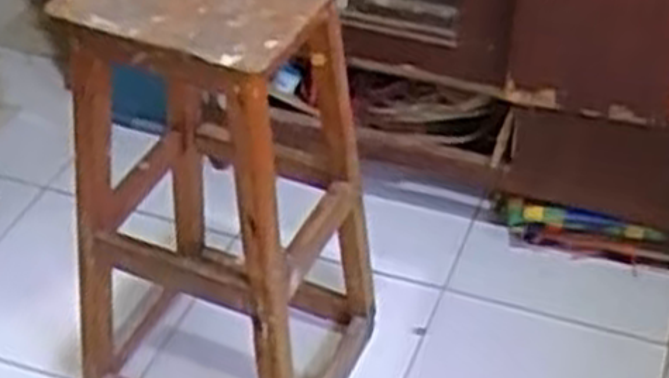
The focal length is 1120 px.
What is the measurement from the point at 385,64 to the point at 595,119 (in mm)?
342

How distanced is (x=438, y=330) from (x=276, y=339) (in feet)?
1.347

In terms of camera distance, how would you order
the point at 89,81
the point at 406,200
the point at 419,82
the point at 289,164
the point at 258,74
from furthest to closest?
the point at 406,200
the point at 419,82
the point at 289,164
the point at 89,81
the point at 258,74

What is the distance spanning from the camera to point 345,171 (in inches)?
59.32

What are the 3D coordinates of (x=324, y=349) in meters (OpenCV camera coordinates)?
(-0.015, 0.252, 1.775)

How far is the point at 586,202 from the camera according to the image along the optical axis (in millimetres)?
1808

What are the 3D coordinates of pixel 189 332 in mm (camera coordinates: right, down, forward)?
(-223, 220, 1747)

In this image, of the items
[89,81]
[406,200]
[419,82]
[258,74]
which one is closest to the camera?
[258,74]

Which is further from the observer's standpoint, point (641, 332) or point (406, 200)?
point (406, 200)

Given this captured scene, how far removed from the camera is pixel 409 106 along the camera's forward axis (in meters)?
1.858

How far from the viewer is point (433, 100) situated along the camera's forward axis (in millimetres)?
1815

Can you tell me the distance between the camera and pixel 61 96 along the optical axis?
2119 millimetres

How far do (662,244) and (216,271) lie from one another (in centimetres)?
79.5

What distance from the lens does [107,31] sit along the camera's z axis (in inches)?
48.15

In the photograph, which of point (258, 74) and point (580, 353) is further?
point (580, 353)

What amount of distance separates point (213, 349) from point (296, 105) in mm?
427

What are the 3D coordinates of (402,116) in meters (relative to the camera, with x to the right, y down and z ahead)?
(0.115, -0.123, 1.895)

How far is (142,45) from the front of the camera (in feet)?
3.946

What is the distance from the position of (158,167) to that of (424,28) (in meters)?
0.463

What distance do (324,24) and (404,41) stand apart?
1.283ft

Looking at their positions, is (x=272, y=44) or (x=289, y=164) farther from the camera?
(x=289, y=164)

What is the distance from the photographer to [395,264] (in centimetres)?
185.7

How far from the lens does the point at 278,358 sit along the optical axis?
4.759 feet
